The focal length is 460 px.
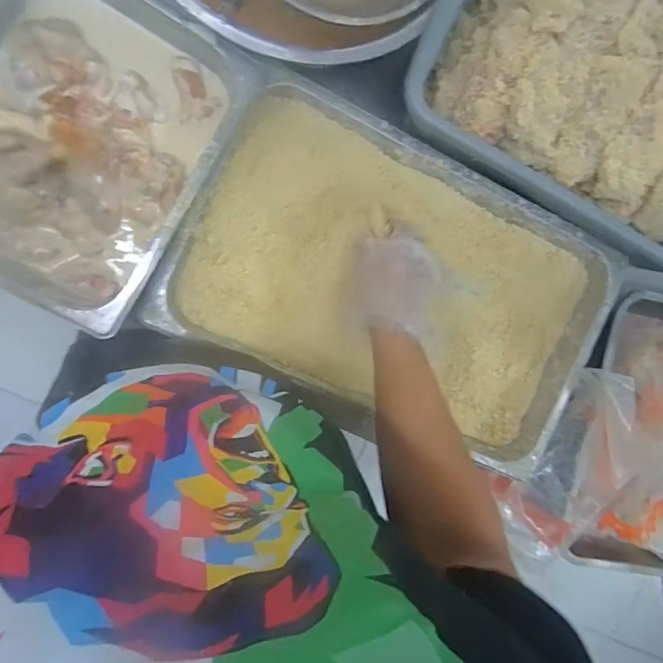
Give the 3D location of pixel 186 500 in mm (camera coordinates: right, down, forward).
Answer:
(-78, 90, 251)

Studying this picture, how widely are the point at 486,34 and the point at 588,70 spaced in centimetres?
11.8

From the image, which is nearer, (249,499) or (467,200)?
(249,499)

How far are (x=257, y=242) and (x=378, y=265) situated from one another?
15.7 centimetres

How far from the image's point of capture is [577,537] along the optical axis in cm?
64.2

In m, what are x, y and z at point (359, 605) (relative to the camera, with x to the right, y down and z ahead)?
(0.012, 0.117, 0.200)

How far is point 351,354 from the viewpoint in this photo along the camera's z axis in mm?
575

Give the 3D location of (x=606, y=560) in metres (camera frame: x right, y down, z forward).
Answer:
(0.389, 0.322, 0.656)

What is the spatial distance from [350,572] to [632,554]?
0.659 meters

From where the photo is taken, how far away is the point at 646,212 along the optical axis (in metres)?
0.531

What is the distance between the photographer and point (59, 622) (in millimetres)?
169

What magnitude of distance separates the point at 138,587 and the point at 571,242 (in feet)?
1.946

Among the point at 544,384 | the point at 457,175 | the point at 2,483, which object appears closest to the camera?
the point at 2,483

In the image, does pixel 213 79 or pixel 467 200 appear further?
pixel 467 200

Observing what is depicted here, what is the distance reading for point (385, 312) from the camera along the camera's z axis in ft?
1.595

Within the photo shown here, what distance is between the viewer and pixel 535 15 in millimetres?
465

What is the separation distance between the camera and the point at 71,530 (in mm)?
209

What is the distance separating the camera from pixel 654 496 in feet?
2.140

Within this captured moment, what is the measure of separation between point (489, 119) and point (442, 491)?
38.8cm

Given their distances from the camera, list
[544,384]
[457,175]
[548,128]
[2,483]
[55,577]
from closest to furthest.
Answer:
[55,577]
[2,483]
[548,128]
[457,175]
[544,384]

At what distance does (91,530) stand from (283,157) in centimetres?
44.3

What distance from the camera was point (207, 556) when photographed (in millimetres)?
217

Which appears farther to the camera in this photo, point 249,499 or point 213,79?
point 213,79
